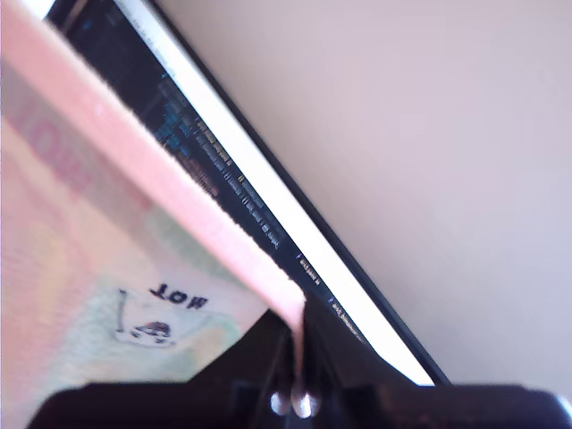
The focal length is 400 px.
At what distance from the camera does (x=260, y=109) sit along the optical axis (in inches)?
13.63

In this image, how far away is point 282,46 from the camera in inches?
13.07

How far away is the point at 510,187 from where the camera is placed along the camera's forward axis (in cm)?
29.8

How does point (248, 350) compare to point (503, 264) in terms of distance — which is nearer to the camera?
point (248, 350)

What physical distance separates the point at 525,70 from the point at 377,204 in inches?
5.45

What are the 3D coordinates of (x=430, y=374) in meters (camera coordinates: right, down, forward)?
(0.092, 0.105, 0.270)

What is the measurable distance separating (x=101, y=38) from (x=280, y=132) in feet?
0.584

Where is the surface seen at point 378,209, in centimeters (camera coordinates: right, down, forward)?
(7.0, -0.6, 32.7)

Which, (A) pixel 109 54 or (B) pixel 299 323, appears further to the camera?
(A) pixel 109 54

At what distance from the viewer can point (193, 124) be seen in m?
0.324

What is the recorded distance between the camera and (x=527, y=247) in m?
0.302

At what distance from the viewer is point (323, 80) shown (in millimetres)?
323

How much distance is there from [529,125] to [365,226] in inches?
5.42

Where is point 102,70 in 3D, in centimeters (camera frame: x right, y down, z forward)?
(-16.6, -12.9, 35.7)

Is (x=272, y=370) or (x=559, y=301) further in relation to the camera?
(x=559, y=301)

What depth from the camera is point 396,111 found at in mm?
309

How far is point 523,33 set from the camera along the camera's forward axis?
0.280 metres

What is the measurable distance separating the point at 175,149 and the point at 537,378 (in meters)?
0.339

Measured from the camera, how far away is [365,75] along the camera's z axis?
312mm

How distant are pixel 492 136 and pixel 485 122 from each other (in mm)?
11

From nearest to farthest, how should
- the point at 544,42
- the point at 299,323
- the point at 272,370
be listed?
the point at 272,370
the point at 299,323
the point at 544,42

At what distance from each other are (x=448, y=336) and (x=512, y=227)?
9.9cm

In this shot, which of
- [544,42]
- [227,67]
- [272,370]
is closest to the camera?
[272,370]
